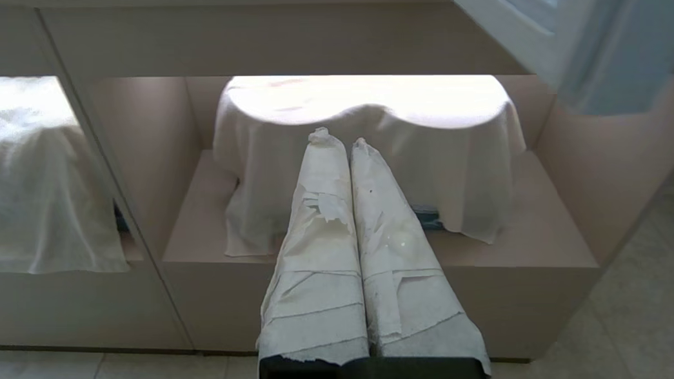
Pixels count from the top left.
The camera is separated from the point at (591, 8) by nineteen centimetres.
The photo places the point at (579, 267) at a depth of eighty centimetres.
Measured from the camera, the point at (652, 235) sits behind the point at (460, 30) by ninety-one centimetres.
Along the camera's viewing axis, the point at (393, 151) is seventy-one centimetres out.
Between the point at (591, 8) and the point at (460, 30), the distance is thirty centimetres.
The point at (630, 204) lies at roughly seventy-two centimetres from the camera.
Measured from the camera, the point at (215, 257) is seventy-nine centimetres away.
